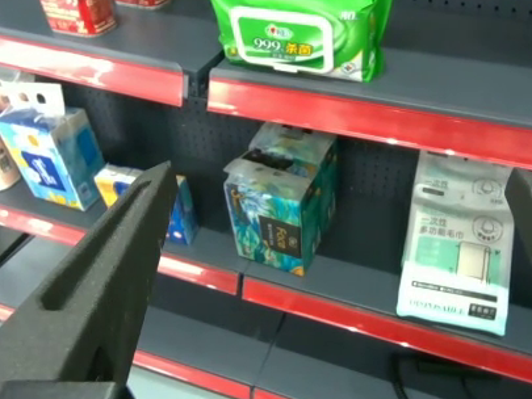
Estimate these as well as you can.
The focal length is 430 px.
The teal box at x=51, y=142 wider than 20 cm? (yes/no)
no

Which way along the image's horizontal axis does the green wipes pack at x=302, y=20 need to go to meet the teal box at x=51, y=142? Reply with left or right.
left

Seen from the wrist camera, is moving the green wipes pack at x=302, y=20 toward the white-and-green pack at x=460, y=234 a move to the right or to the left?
right

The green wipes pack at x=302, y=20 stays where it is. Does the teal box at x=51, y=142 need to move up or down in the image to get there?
up

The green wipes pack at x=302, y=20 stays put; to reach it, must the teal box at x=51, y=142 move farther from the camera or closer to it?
closer

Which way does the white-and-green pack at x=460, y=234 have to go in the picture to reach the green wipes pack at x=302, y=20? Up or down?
up

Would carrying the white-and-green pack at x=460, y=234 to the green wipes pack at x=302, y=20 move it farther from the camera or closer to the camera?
closer

